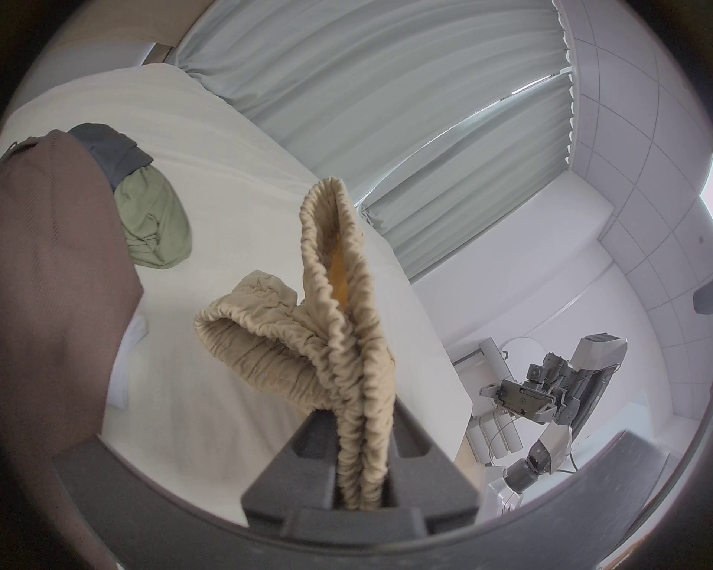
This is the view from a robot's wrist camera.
Query: How much distance separates the camera from pixel x=483, y=264?
Options: 4.80 m | 1.91 m | 1.21 m | 3.03 m
Result: 1.91 m
Query: Estimate the camera's range to pixel x=300, y=159.
Options: 4.00 m | 0.98 m | 1.98 m | 8.09 m
Result: 0.98 m
Query: Does pixel x=491, y=319 or pixel x=511, y=265 sit farther from the camera?
Options: pixel x=511, y=265 | pixel x=491, y=319
Result: pixel x=491, y=319
